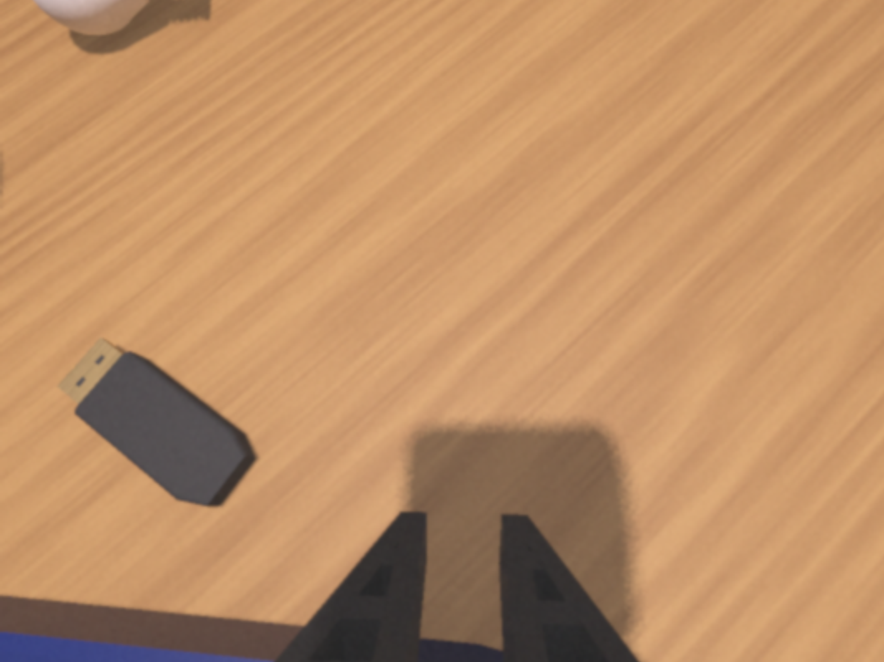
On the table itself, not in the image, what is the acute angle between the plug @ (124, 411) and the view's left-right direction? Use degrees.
About 35°.
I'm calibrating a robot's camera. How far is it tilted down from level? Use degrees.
About 71°.
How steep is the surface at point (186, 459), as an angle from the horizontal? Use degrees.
About 0°.
